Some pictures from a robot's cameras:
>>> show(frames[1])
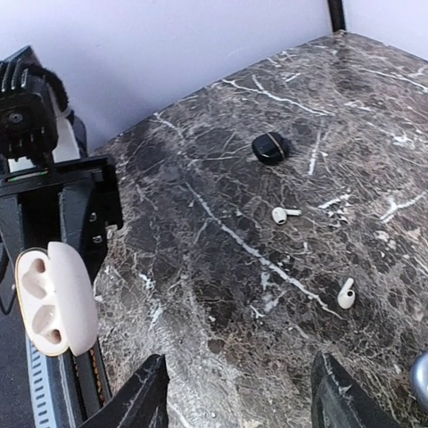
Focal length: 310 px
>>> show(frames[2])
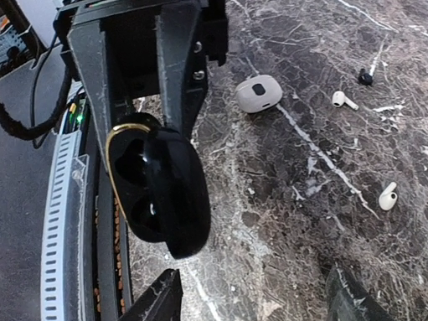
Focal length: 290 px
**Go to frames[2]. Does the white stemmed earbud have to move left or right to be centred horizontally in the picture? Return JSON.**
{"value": "left"}

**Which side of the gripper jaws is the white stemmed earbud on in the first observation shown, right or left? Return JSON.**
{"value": "right"}

